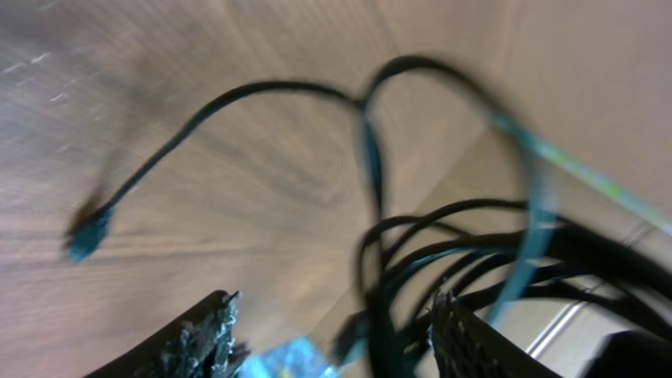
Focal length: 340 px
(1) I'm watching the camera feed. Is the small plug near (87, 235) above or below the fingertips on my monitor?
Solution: above
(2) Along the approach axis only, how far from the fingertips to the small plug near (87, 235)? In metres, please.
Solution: 0.115 metres
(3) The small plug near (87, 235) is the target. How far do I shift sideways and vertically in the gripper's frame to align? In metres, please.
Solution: 0.163 metres left, then 0.053 metres down
